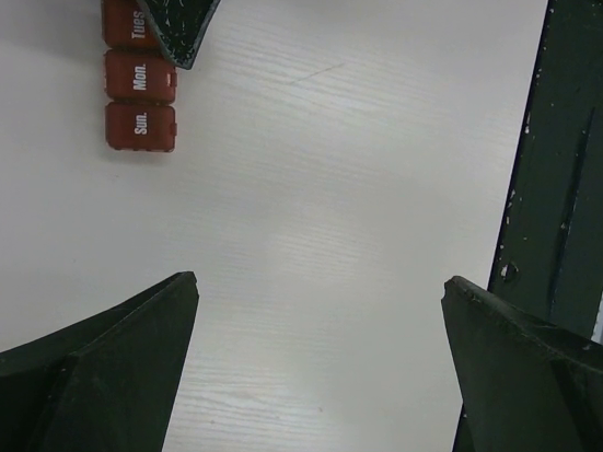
Query: Camera distance of the surface at (109, 275)?
Result: 28.3 cm
Query: Which one's nearer, the surface at (577, 9) or the surface at (163, 151)?
Result: the surface at (163, 151)
Query: Report the point-to-point distance between the surface at (392, 134) and the surface at (571, 229).
Result: 19.0 cm
Query: What's the camera depth reading for the surface at (392, 134)?
Result: 32.5 cm
Query: Work out how far the surface at (182, 262) is from the camera's viewpoint.
Result: 29.4 cm
Query: Quick check: how far is the surface at (109, 275) from the surface at (163, 151)?
Result: 8.9 cm
Query: What's the range from the camera to the surface at (530, 281)?
Result: 36.3 cm
Query: Can you tell how far the surface at (571, 229) is from the camera?
Result: 36.8 cm
